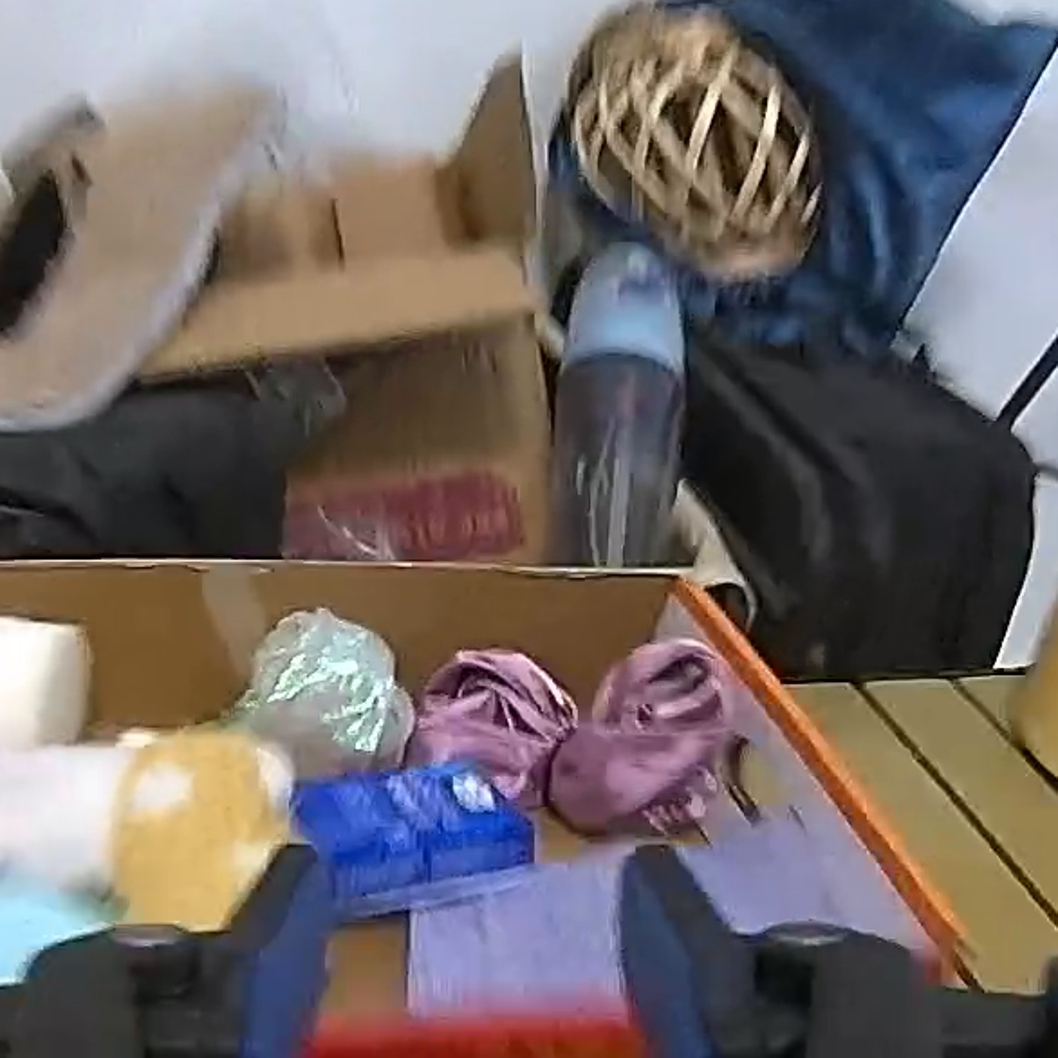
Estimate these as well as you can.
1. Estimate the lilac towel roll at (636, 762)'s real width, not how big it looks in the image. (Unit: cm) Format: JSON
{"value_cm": 5.1}
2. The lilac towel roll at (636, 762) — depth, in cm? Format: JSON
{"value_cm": 46.8}
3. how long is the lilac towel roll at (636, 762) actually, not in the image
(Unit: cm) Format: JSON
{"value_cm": 7.2}
